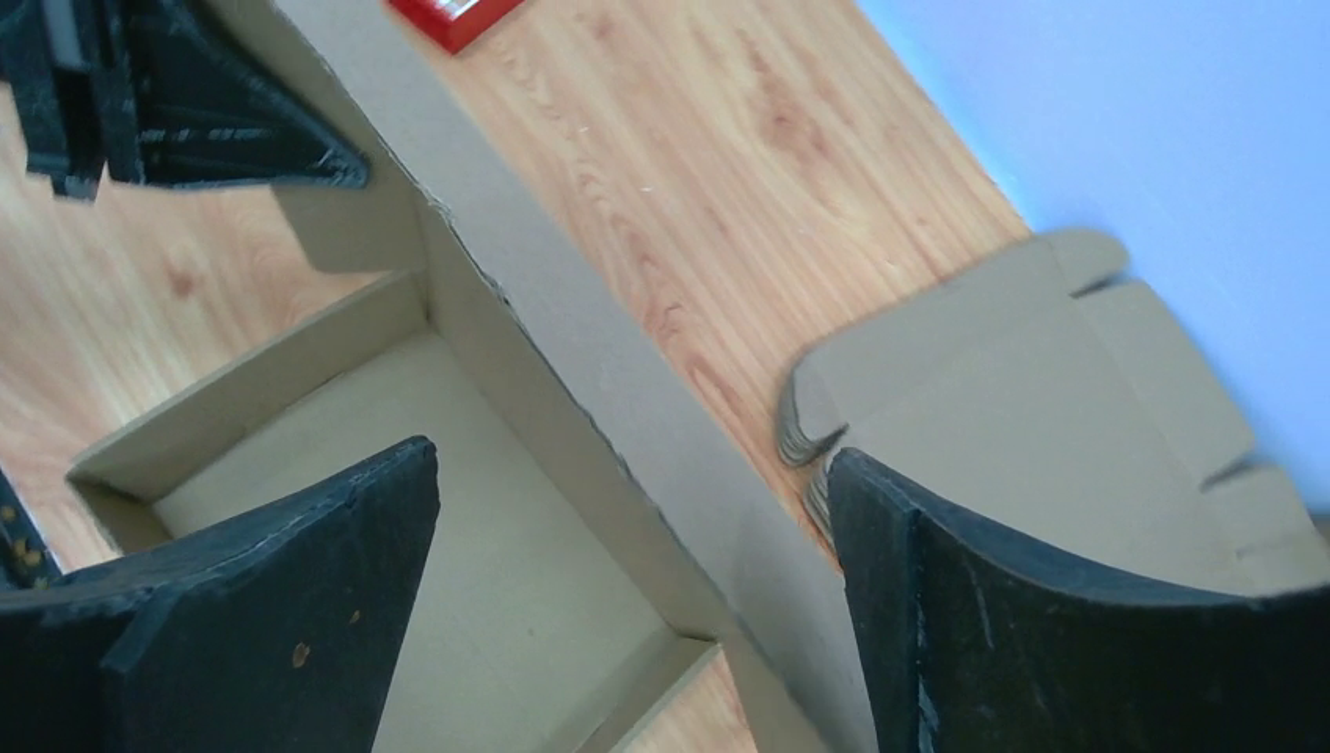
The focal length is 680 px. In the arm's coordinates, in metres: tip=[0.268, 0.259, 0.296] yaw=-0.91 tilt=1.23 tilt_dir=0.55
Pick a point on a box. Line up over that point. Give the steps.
Box: at (621, 557)
Spot straight below the gripper: (522, 552)
Error right in the picture ≈ 0.058 m
Error up in the picture ≈ -0.003 m
Picture right, in the arm's axes = (cos(yaw), sin(yaw)) = (cos(-0.91), sin(-0.91)) = (0.614, -0.790)
Picture up, in the arm's axes = (-sin(yaw), cos(yaw)) = (0.790, 0.614)
Move = error right × picture right + error up × picture up = 0.058 × (0.614, -0.790) + (-0.003) × (0.790, 0.614) = (0.033, -0.048) m
Goal = tip + move = (0.268, 0.259) + (0.033, -0.048) = (0.301, 0.211) m
Length of the move = √(0.033² + (-0.048)²) = 0.058 m
Already lined up (within 0.02 m)? 0.058 ≥ 0.02, so no
